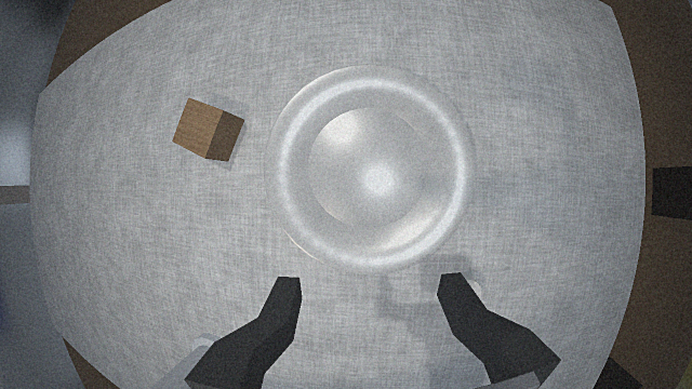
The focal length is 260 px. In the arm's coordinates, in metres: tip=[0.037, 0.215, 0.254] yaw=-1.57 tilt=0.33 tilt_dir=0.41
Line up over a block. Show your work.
Block: pixel (208, 131)
Going straight down, the gripper lands at: (379, 223)
Offset right in the image ~ -0.198 m
Offset up in the image ~ 0.111 m
Image right, in the arm's axes = (cos(yaw), sin(yaw)) = (cos(-1.57), sin(-1.57)) = (0.001, -1.000)
Image up, in the arm's axes = (-sin(yaw), cos(yaw)) = (1.000, 0.001)
Move = offset right * image right + offset up * image up = -0.198 * (0.001, -1.000) + 0.111 * (1.000, 0.001) = (0.111, 0.198) m
Target = tip + move = (0.037, 0.215) + (0.111, 0.198) = (0.148, 0.413) m
Length of the move = sqrt(0.111**2 + 0.198**2) = 0.227 m
Already lined up (within 0.02 m)? 0.227 >= 0.02, so no
